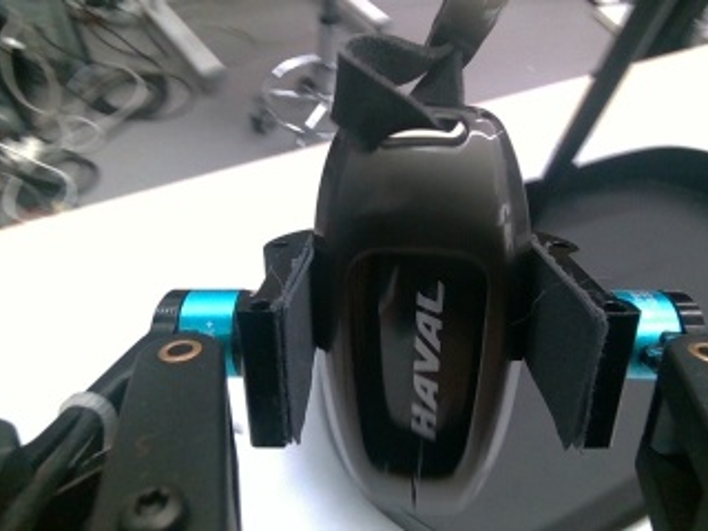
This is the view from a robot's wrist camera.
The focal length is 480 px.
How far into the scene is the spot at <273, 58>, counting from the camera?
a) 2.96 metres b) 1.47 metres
b) 1.47 metres
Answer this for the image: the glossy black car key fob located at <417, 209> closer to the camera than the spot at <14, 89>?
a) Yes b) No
a) Yes
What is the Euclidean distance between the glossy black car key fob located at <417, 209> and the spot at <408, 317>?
0.02 metres
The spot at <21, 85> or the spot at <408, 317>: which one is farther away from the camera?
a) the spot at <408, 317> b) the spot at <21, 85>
b) the spot at <21, 85>
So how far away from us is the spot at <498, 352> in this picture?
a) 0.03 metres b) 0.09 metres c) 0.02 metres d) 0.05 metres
b) 0.09 metres
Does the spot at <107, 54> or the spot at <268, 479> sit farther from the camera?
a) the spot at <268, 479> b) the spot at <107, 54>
b) the spot at <107, 54>
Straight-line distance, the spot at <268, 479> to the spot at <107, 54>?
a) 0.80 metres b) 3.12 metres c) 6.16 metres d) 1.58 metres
d) 1.58 metres
